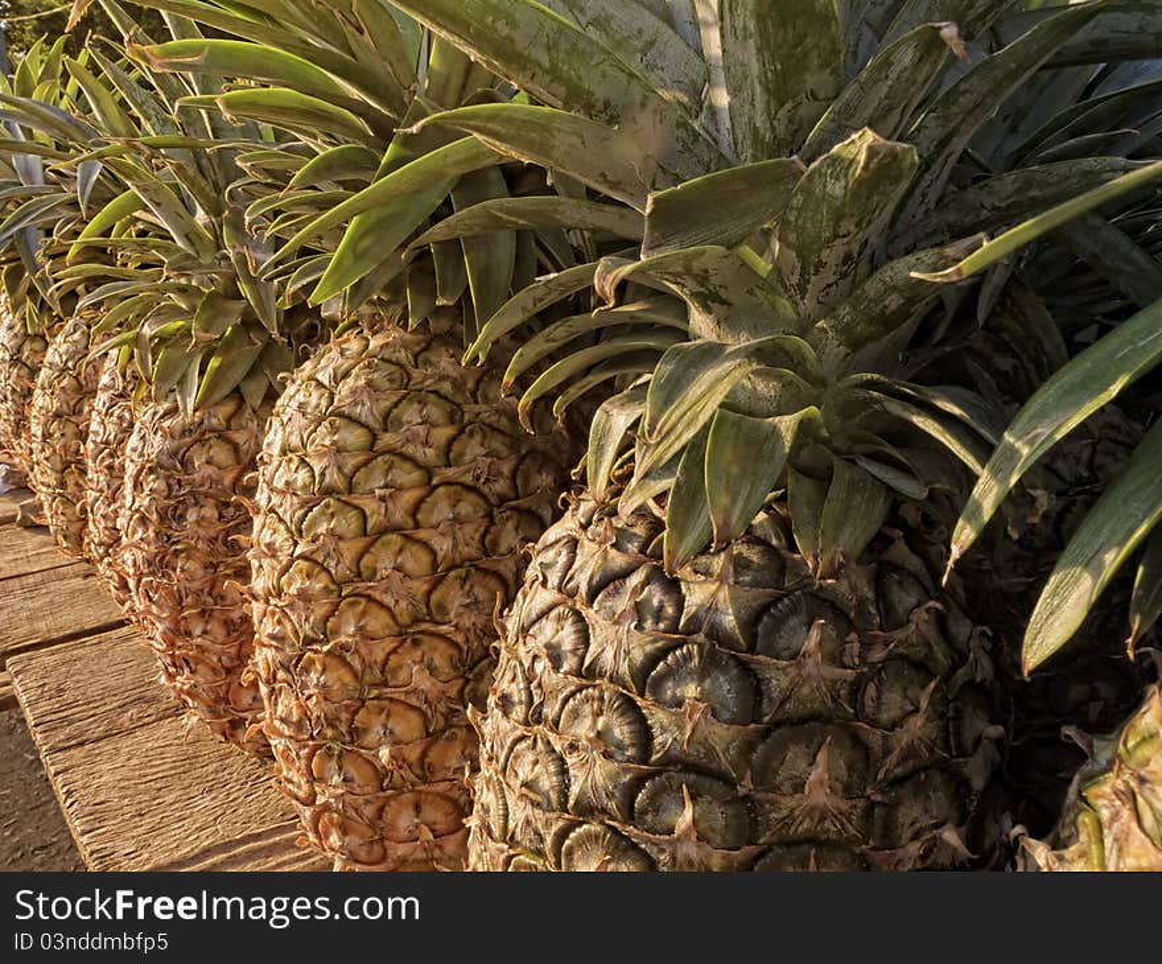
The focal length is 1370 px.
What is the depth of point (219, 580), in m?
0.618
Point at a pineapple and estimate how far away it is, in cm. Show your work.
Location: (186, 380)
Edge pixels: (123, 11), (218, 734)
Span in pixels = √((218 − 123)² + (734 − 11)²) = 729 px
Real span ≈ 32.9 cm
Distance from the camera = focal length × real span / span in pixels = 1370 × 32.9 / 729 = 61.8 cm
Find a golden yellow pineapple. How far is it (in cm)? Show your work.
Location: (388, 585)
Edge pixels: (365, 866), (408, 332)
Span in pixels = √((408 − 365)² + (866 − 332)²) = 536 px
Real span ≈ 20.2 cm
Distance from the camera = focal length × real span / span in pixels = 1370 × 20.2 / 536 = 51.6 cm
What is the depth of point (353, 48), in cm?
48.1
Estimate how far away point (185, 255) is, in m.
0.619
